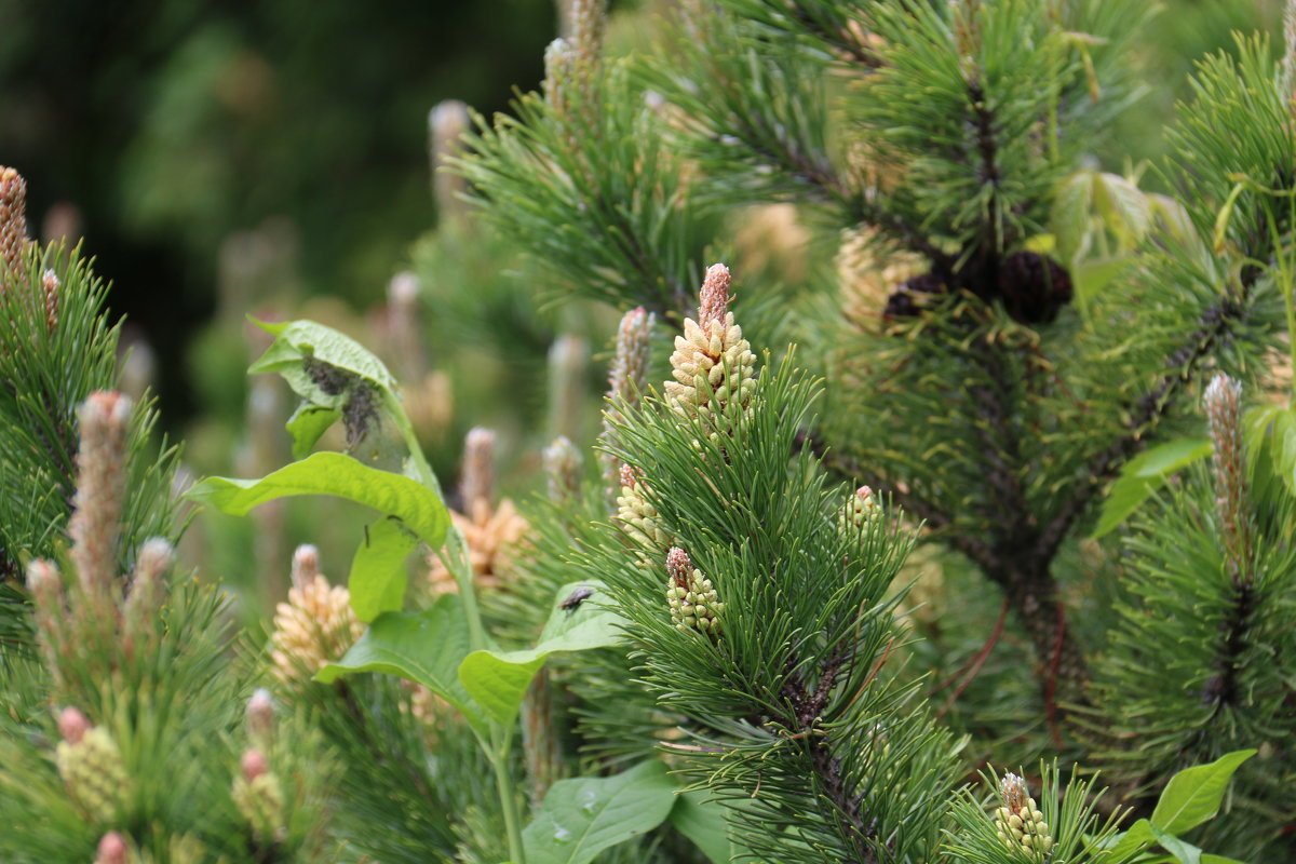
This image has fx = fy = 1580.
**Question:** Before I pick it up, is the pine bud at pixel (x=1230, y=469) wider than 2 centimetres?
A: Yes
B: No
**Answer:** B

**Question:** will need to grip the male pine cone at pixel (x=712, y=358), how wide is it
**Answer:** 2.0 centimetres

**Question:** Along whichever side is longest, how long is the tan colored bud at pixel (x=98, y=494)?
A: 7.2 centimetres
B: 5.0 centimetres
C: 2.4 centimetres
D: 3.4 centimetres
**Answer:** B

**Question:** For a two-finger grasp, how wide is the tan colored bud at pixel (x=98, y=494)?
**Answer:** 1.0 centimetres

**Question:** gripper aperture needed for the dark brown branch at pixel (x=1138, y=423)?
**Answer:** 0.8 centimetres

